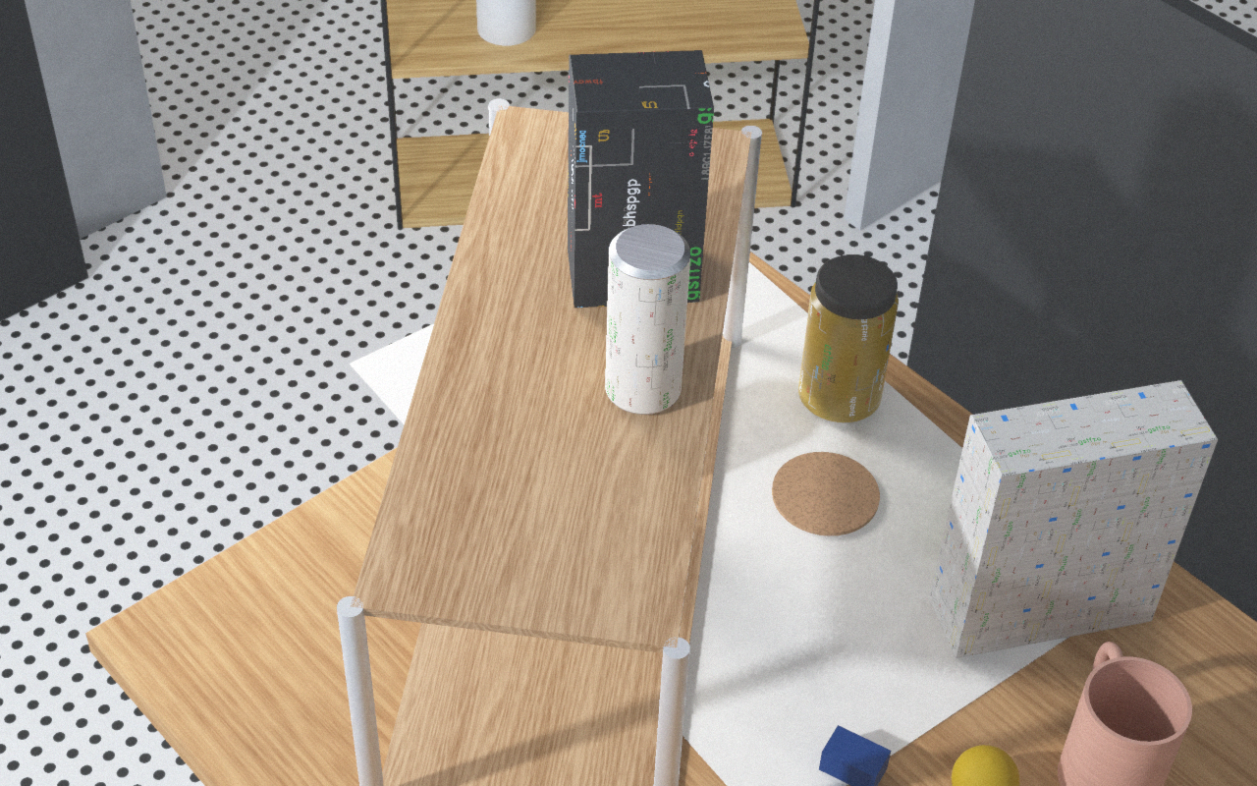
### How far is the mug located at column 1131, row 713 from where the picture was taken in meters? No need to be exact. Number only.
1.4

### How far is the box located at column 635, row 158 from where the picture was taken in meters? No need to be exact. Number only.
1.3

### How far is the block located at column 853, row 758 from where the picture was taken in meters? No need to be exact. Number only.
1.4

### How far is pixel column 239, row 106 from where the picture was taken in meters? No need to be exact. Number only.
3.4

### How far is the can located at column 646, row 318 from where the picture was taken in meters? No need to be exact. Number only.
1.3

### How far is pixel column 274, row 496 from where the picture was taken in meters? No need to be exact. Number only.
2.8

